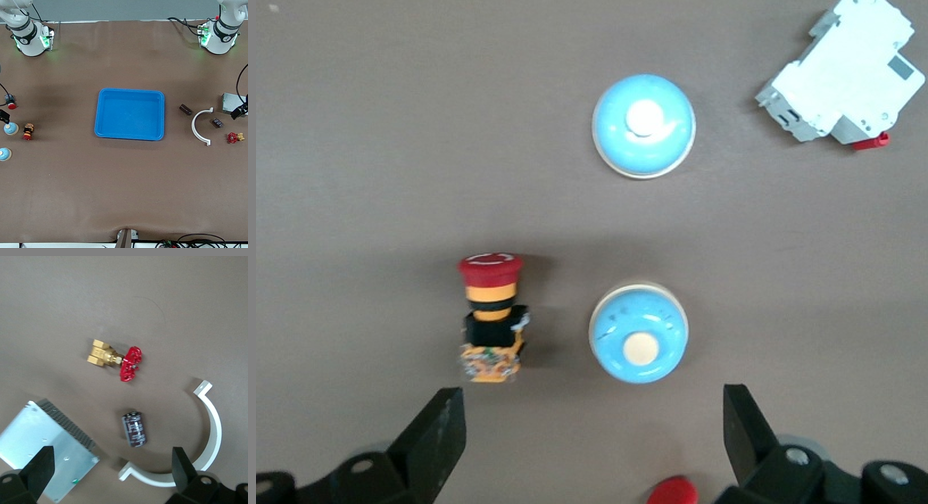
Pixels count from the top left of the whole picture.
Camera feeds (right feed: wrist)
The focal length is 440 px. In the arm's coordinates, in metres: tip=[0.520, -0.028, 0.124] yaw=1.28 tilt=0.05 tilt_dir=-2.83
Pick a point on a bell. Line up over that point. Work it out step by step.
Bell: at (640, 334)
Spot straight below the gripper: (607, 320)
Gap right in the image: about 0.020 m
Gap up in the image: about -0.009 m
Image right, in the arm's axes = (cos(yaw), sin(yaw)) = (cos(1.28), sin(1.28)) = (0.287, 0.958)
Image up, in the arm's axes = (-sin(yaw), cos(yaw)) = (-0.958, 0.287)
Move = gap right * image right + gap up * image up = 0.020 * (0.287, 0.958) + (-0.009) * (-0.958, 0.287) = (0.014, 0.017) m
New position = tip + move = (0.520, -0.028) + (0.014, 0.017) = (0.534, -0.011) m
Length of the move = sqrt(0.014^2 + 0.017^2) = 0.022 m
Already lined up (within 0.02 m)? 0.022 >= 0.02, so no
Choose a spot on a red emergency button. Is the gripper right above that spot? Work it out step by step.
Red emergency button: at (493, 318)
Spot straight below the gripper: (607, 320)
Gap right in the image: about -0.072 m
Gap up in the image: about -0.001 m
Image right, in the arm's axes = (cos(yaw), sin(yaw)) = (cos(1.28), sin(1.28)) = (0.287, 0.958)
Image up, in the arm's axes = (-sin(yaw), cos(yaw)) = (-0.958, 0.287)
Move = gap right * image right + gap up * image up = -0.072 * (0.287, 0.958) + (-0.001) * (-0.958, 0.287) = (-0.020, -0.069) m
New position = tip + move = (0.520, -0.028) + (-0.020, -0.069) = (0.500, -0.097) m
Length of the move = sqrt((-0.020)^2 + (-0.069)^2) = 0.072 m
Lined up (within 0.02 m)? 0.072 >= 0.02, so no
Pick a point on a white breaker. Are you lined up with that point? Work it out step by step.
White breaker: at (841, 66)
Spot straight below the gripper: (607, 320)
Gap right in the image: about 0.135 m
Gap up in the image: about 0.144 m
Image right, in the arm's axes = (cos(yaw), sin(yaw)) = (cos(1.28), sin(1.28)) = (0.287, 0.958)
Image up, in the arm's axes = (-sin(yaw), cos(yaw)) = (-0.958, 0.287)
Move = gap right * image right + gap up * image up = 0.135 * (0.287, 0.958) + 0.144 * (-0.958, 0.287) = (-0.099, 0.171) m
New position = tip + move = (0.520, -0.028) + (-0.099, 0.171) = (0.421, 0.143) m
Length of the move = sqrt((-0.099)^2 + 0.171^2) = 0.198 m
Lined up (within 0.02 m)? 0.198 >= 0.02, so no
